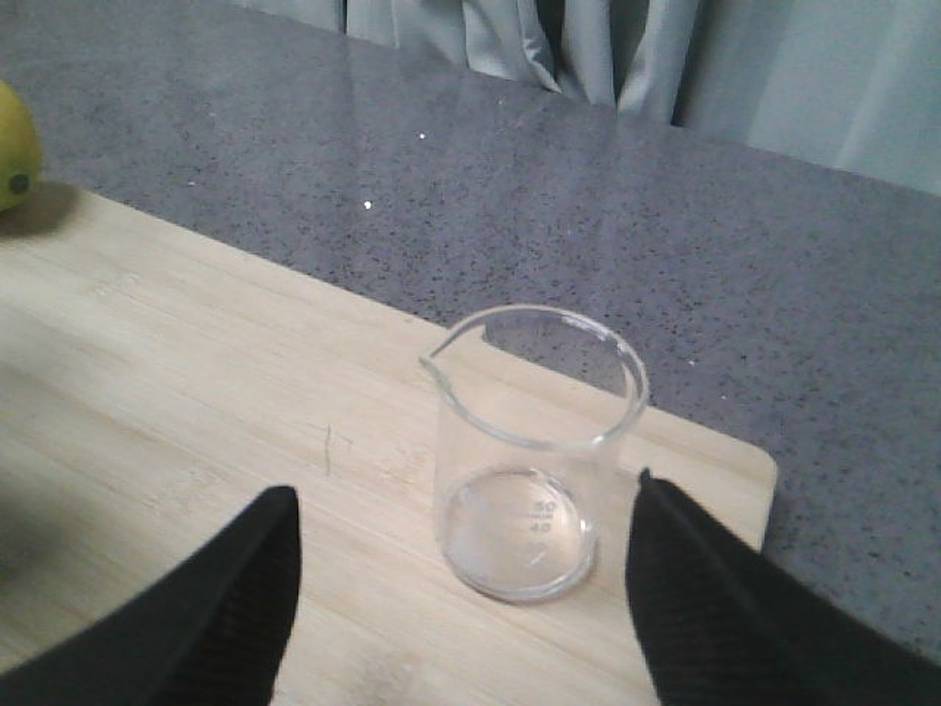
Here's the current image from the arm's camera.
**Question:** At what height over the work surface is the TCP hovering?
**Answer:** Around 0.085 metres.

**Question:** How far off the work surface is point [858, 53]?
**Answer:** Around 0.067 metres.

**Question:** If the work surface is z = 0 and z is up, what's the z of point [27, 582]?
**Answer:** Around 0.018 metres.

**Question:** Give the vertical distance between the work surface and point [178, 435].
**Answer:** Around 0.019 metres.

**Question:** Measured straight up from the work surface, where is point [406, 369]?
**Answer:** Around 0.019 metres.

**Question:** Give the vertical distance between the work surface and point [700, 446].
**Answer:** Around 0.018 metres.

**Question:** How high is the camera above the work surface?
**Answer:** Around 0.182 metres.

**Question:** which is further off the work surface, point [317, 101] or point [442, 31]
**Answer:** Point [442, 31].

